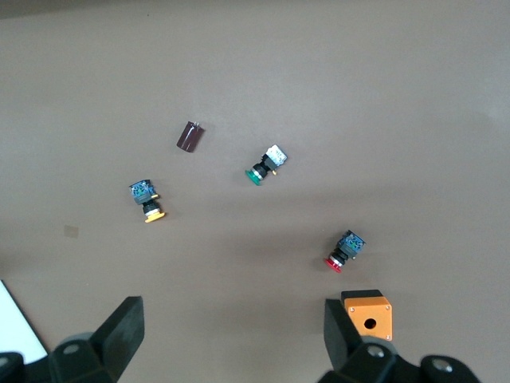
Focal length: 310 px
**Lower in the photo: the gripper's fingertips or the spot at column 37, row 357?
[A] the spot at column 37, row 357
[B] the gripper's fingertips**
A

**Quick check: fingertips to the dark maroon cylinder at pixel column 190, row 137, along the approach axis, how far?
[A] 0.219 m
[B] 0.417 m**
B

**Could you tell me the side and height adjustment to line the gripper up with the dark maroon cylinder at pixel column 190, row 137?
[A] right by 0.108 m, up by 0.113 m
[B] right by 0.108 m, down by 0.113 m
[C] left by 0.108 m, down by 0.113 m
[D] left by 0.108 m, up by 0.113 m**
D

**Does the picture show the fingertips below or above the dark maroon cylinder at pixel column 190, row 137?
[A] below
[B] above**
A

